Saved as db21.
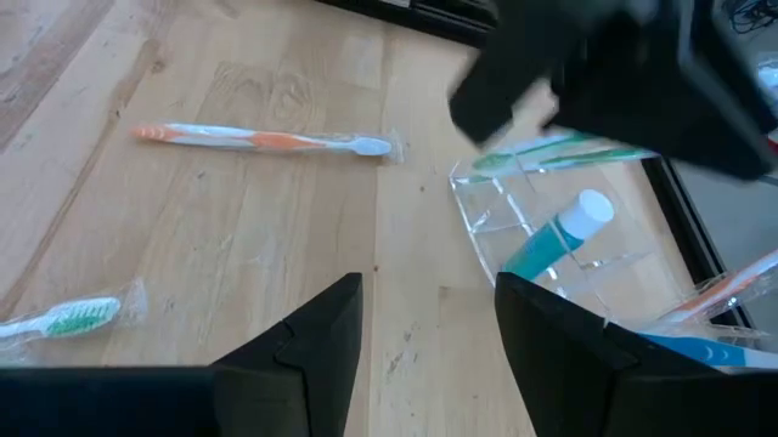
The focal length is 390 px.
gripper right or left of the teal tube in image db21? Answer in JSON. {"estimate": "left"}
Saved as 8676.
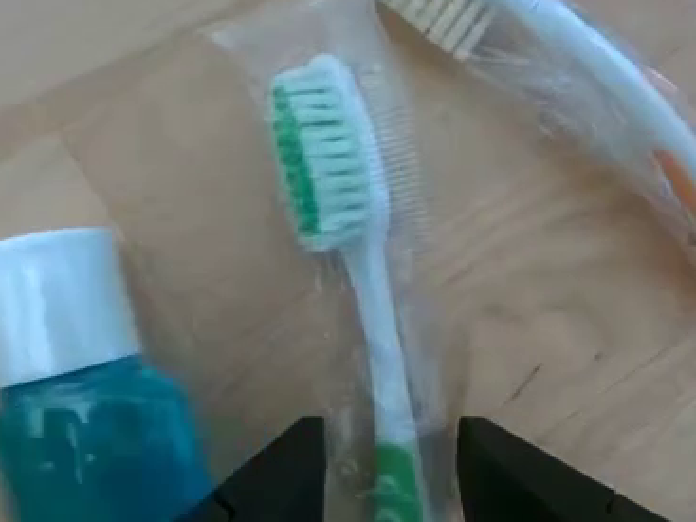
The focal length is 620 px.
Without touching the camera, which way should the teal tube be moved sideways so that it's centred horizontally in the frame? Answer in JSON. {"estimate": "right"}
